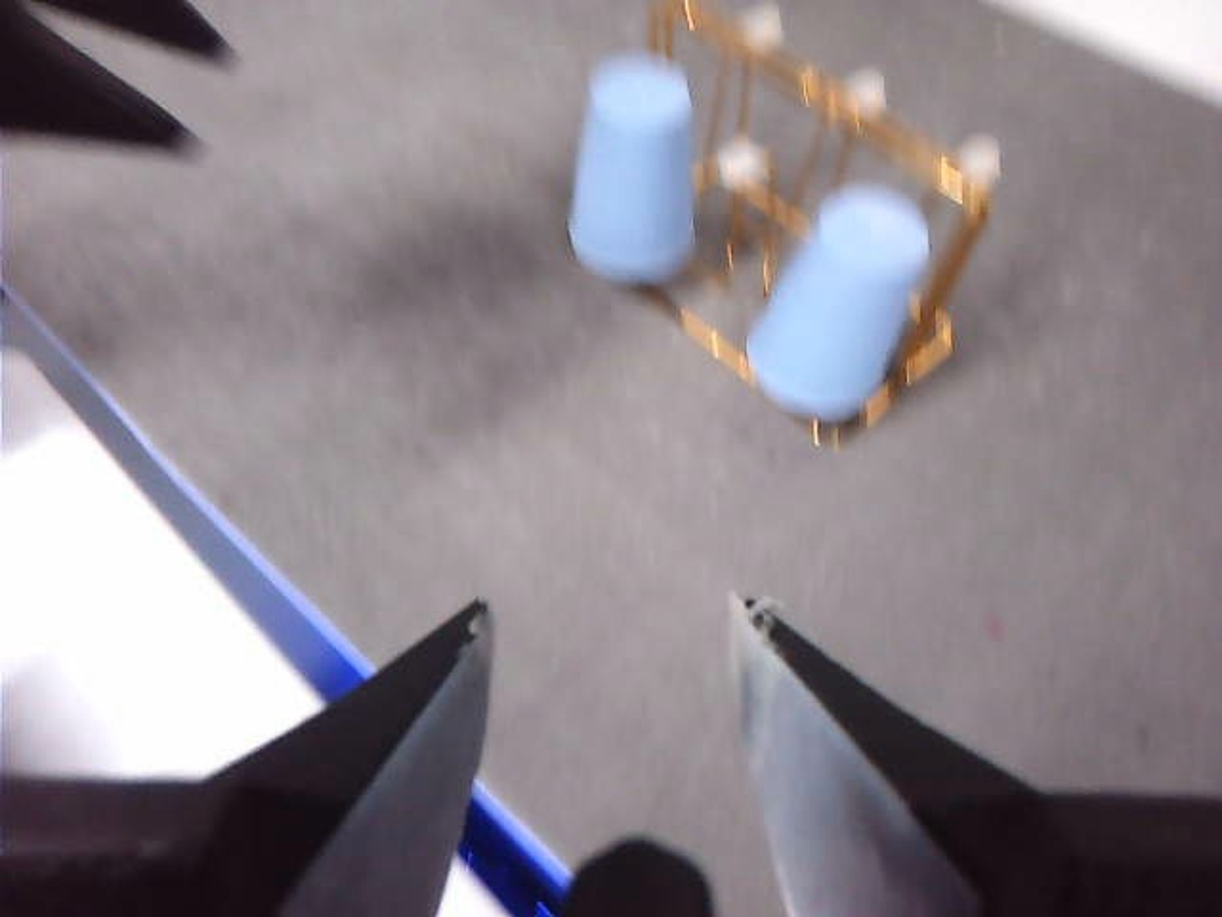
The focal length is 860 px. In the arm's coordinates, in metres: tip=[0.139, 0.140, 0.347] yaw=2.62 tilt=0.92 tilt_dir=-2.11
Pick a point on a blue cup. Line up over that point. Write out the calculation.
Blue cup: pixel (631, 220)
Where the gripper would land: (598, 871)
Gap right in the image ~ 0.010 m
Gap up in the image ~ 0.341 m
Image right, in the arm's axes = (cos(yaw), sin(yaw)) = (cos(2.62), sin(2.62)) = (-0.867, 0.498)
Image up, in the arm's axes = (-sin(yaw), cos(yaw)) = (-0.498, -0.867)
Move = gap right * image right + gap up * image up = 0.010 * (-0.867, 0.498) + 0.341 * (-0.498, -0.867) = (-0.178, -0.291) m
Target = tip + move = (0.139, 0.140) + (-0.178, -0.291) = (-0.039, -0.151) m
Distance to move = sqrt((-0.178)**2 + (-0.291)**2) = 0.341 m
Already lined up (within 0.02 m)? 0.341 >= 0.02, so no
